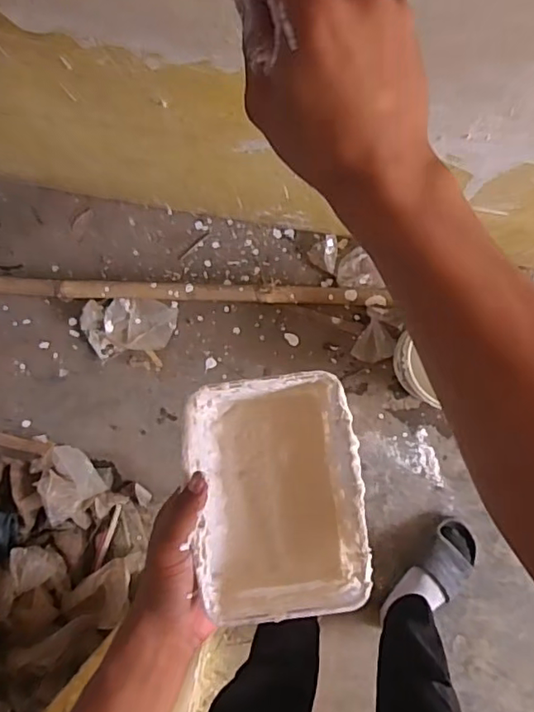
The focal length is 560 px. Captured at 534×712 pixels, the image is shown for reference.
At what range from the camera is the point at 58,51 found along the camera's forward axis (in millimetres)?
566

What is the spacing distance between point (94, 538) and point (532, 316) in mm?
1082

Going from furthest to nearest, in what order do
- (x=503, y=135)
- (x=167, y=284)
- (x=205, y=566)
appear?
(x=167, y=284) > (x=503, y=135) > (x=205, y=566)

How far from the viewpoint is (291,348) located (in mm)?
1142

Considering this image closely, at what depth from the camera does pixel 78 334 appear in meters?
1.175

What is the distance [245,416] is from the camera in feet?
1.522

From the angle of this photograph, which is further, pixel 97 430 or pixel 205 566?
pixel 97 430

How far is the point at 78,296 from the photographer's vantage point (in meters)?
1.137

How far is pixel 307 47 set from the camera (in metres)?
0.232

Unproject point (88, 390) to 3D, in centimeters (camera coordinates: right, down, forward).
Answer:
(-37.8, 7.3, 117.5)

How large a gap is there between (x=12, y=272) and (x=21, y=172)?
0.210m

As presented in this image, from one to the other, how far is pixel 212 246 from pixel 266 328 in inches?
8.13

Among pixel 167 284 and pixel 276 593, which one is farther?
pixel 167 284

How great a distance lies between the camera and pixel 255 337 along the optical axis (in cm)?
115.0

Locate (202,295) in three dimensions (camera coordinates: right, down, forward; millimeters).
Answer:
(-127, -121, 1103)

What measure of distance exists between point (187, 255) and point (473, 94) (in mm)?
749

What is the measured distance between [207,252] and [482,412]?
963 mm

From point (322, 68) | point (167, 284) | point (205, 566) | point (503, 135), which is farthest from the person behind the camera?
point (167, 284)

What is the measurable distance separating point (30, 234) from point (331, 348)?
2.250 ft

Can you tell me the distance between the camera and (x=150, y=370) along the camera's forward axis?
1.165 metres

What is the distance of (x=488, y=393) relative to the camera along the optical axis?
255mm

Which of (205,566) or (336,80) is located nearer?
(336,80)

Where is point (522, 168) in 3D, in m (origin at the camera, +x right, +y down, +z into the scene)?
(0.300, -0.220, 0.652)
